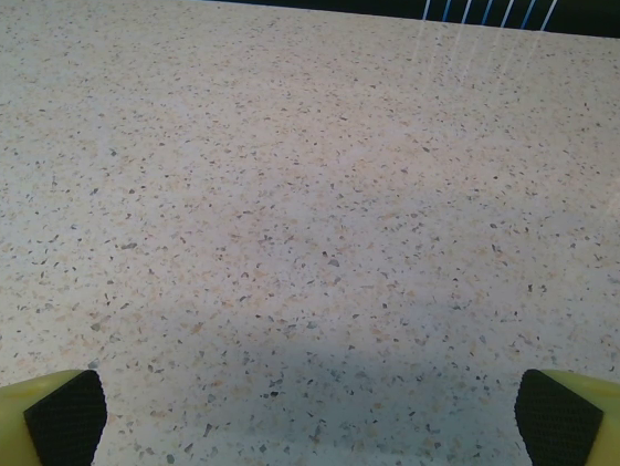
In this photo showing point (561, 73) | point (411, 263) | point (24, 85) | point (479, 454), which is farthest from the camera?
point (561, 73)

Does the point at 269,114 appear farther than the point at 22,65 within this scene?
No

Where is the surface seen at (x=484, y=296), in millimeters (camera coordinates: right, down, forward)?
(82, 30, 205)

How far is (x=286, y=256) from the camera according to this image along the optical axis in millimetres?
213

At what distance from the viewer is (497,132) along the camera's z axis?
287mm

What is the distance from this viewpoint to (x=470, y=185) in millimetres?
253

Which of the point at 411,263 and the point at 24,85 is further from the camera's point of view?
the point at 24,85

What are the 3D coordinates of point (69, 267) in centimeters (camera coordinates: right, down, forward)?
(-11.4, 1.6, 20.3)

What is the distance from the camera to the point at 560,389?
0.078 m

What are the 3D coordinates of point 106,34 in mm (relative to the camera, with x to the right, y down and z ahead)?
(-166, -161, 346)

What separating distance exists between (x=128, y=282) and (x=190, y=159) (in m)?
0.088

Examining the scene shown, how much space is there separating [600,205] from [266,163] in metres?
0.194

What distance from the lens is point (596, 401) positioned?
0.240ft

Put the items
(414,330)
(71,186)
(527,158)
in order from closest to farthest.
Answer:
(414,330)
(71,186)
(527,158)

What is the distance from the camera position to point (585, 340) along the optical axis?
0.631 ft

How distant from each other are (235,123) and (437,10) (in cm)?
25.1

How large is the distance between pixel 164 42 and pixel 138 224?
193mm

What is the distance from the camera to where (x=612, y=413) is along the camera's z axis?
0.225 ft

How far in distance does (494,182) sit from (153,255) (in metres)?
0.195

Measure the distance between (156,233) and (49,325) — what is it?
6.3 cm

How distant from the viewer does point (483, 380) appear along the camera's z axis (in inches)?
7.02

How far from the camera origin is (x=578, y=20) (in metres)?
0.399

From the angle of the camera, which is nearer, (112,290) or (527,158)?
(112,290)
